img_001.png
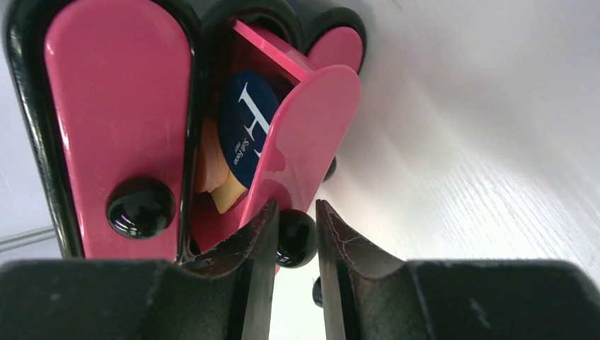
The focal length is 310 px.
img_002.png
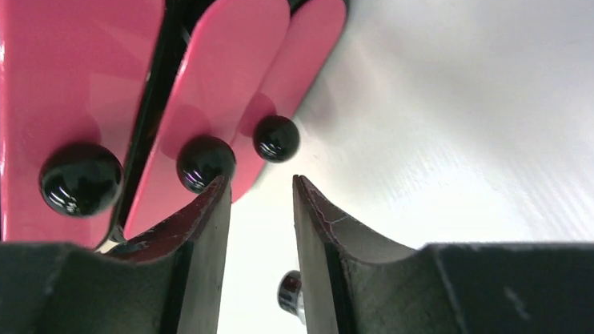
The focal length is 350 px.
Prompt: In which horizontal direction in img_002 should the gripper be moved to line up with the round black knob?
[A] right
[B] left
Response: [B]

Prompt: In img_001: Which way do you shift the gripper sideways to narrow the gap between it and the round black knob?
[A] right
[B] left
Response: [B]

